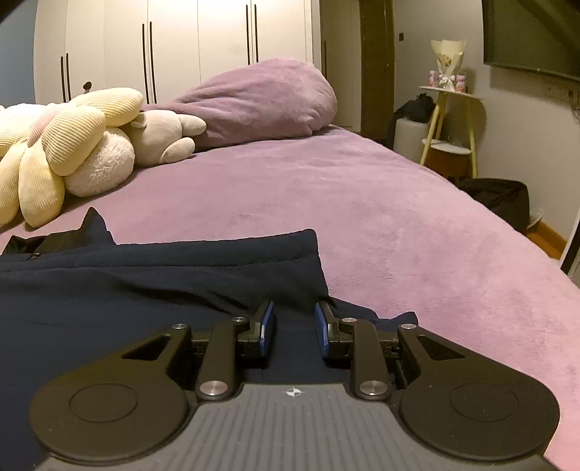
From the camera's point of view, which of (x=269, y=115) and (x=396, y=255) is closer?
(x=396, y=255)

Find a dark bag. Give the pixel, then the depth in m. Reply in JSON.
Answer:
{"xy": [500, 202], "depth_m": 1.182}

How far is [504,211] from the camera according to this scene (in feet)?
3.716

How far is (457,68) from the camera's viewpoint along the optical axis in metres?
1.239

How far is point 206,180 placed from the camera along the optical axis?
1.354ft

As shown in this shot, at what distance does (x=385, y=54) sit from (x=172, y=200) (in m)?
3.155

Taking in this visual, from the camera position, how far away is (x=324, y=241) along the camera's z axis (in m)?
0.243

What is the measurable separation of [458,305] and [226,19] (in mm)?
2183

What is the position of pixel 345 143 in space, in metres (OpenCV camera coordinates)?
(0.112, -0.228, 0.560)

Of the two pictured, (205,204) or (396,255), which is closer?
(396,255)

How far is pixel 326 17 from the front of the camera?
254.8 centimetres

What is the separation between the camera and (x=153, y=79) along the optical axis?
153.0 centimetres

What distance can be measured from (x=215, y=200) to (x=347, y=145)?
1.094 ft

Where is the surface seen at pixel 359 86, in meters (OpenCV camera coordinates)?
(0.870, -2.178, 3.120)

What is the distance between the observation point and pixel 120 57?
1.353 metres

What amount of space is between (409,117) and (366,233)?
2.115 meters

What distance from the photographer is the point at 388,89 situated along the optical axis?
2.532 m

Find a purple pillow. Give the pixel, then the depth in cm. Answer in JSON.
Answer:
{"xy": [261, 97], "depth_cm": 61.6}

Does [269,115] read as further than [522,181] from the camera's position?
No

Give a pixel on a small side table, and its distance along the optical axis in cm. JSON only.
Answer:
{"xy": [450, 120], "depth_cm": 166.8}
